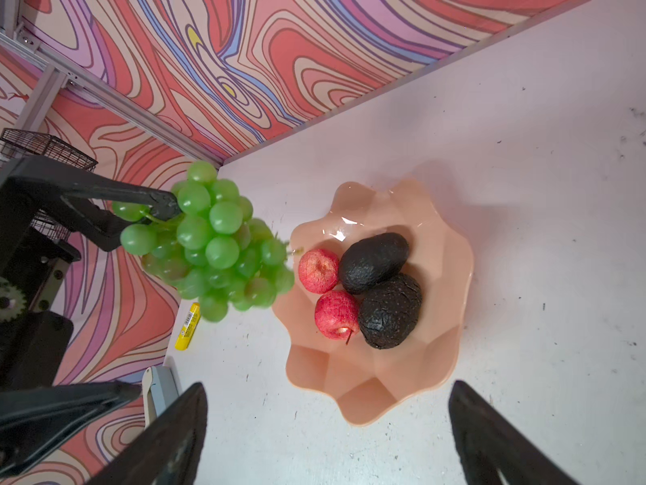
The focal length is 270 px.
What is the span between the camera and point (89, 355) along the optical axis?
1.987 ft

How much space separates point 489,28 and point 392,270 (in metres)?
0.359

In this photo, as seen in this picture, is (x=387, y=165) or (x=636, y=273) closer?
(x=636, y=273)

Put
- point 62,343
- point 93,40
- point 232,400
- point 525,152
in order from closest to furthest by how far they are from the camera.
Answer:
point 62,343
point 525,152
point 232,400
point 93,40

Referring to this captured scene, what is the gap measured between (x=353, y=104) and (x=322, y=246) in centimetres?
29.5

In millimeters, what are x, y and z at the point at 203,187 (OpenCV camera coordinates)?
(-75, -32, 169)

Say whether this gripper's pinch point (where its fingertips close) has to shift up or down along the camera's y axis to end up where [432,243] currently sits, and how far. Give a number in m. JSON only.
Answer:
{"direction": "up", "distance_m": 0.049}

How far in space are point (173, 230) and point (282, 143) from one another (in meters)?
0.492

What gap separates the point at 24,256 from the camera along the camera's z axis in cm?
16.1

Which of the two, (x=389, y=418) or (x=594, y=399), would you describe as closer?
(x=594, y=399)

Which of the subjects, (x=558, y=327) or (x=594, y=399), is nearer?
(x=594, y=399)

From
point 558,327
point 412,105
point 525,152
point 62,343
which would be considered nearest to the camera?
point 62,343

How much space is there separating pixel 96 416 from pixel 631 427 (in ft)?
1.098

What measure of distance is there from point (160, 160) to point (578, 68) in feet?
2.781

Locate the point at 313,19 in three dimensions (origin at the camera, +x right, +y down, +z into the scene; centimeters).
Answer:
(-1.4, -32.8, 42.4)

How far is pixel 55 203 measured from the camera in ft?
0.529

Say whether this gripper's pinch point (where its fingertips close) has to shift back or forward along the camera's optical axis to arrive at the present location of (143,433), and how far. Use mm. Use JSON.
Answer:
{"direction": "back", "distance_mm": 23}

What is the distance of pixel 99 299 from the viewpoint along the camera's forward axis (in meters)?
0.623

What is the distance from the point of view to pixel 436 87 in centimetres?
40.0

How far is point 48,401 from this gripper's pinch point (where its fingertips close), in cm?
10.4

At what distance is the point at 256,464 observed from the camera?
15.46 inches

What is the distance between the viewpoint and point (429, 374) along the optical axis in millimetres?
239

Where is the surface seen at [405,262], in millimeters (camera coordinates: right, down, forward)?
(98, 23, 325)

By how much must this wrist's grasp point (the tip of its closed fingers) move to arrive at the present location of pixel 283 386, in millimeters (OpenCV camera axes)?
(-58, 151, 312)

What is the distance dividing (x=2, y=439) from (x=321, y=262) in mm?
273

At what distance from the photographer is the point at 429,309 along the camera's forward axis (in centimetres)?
28.9

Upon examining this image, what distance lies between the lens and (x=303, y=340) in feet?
1.166
